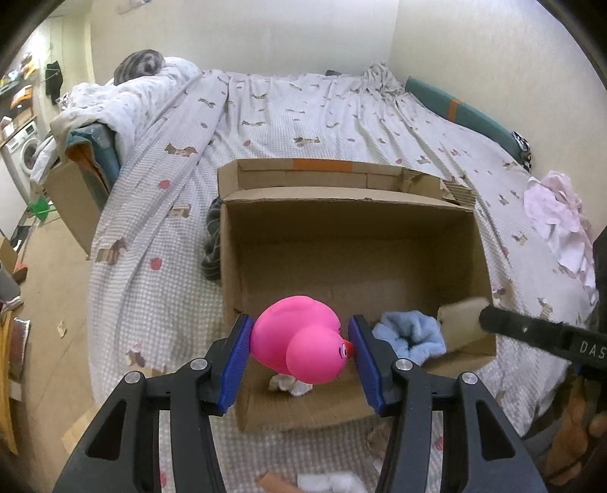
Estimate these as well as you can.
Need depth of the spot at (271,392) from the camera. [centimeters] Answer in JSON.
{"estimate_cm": 22.1}

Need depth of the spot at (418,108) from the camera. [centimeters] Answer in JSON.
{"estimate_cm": 100.7}

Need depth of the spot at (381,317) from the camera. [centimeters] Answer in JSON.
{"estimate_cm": 26.1}

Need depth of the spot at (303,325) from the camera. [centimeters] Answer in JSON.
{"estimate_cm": 10.5}

